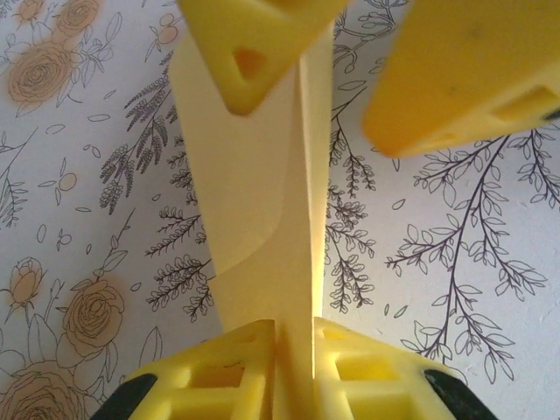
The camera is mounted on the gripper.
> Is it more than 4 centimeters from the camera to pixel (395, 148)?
yes
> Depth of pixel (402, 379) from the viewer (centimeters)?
Around 6.1 centimeters.
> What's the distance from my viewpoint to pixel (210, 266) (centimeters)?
The camera is 13.1 centimeters from pixel (210, 266).
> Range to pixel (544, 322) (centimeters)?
It's roughly 10.3 centimeters from the lens.
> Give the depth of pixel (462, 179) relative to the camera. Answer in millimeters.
About 122 millimeters from the camera.
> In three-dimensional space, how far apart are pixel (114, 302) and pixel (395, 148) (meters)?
Straight line: 0.119 meters.
